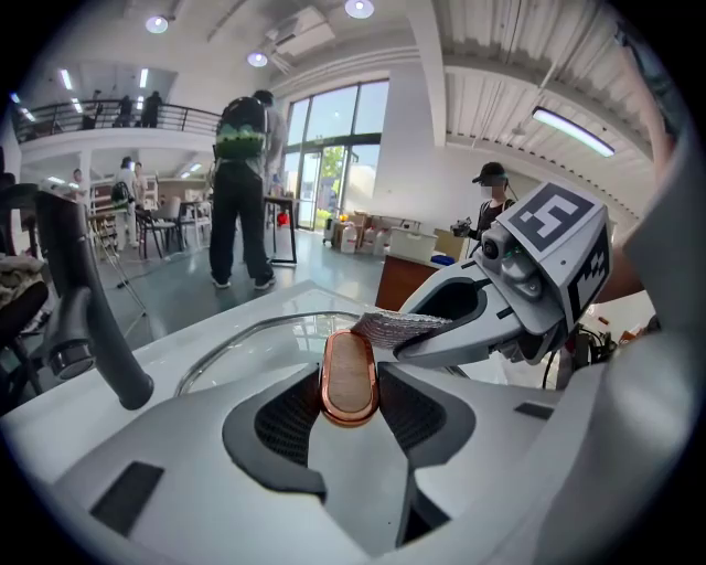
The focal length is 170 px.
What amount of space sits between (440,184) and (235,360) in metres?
3.65

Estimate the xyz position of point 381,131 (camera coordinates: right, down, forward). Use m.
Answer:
(0.760, -3.403, 3.090)

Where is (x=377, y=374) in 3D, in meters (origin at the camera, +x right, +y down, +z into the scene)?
(0.018, 0.061, 0.095)

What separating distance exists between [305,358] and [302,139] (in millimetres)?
5792

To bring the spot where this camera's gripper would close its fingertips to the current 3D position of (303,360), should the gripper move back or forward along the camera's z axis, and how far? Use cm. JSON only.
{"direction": "forward", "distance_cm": 7.1}

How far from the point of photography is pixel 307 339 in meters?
0.21

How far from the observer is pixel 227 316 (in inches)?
8.36

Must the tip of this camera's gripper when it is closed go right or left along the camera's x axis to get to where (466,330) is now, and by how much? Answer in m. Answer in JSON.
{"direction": "right", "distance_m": 0.076}

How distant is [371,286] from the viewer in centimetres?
172.7

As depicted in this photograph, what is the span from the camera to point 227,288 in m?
1.22

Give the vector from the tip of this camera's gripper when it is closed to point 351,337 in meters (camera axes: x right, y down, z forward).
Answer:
(-0.006, -0.009, 0.010)

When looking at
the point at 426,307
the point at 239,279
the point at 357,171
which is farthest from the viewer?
the point at 357,171

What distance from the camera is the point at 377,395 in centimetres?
8.6

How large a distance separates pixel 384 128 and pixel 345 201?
190.4 cm

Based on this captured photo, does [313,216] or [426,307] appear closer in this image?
[426,307]

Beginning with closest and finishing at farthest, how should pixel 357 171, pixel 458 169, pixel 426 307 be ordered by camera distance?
pixel 426 307, pixel 458 169, pixel 357 171

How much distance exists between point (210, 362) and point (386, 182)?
376.3 centimetres

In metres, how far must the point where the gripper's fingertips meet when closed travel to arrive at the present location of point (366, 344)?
0.008

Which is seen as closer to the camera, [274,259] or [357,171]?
[274,259]

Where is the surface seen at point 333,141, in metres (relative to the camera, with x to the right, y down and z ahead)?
(-0.385, -3.588, 3.644)

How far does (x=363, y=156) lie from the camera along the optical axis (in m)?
3.47

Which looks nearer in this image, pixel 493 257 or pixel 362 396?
pixel 362 396

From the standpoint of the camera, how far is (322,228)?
446.2 cm

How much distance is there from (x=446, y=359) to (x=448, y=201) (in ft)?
11.43

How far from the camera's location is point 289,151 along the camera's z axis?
13.849 ft

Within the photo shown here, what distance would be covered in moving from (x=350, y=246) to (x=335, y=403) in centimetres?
290.0

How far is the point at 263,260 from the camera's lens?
1208mm
